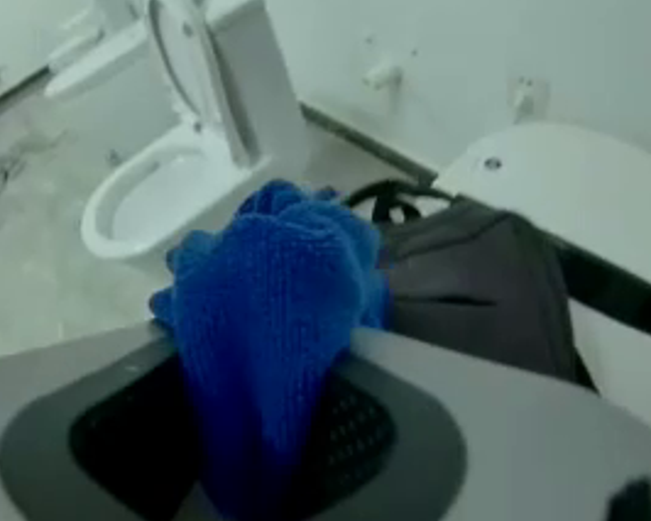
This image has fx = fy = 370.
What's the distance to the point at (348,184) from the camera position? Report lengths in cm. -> 127
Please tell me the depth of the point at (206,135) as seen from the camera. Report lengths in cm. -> 90
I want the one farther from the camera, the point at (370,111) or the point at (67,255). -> point at (67,255)
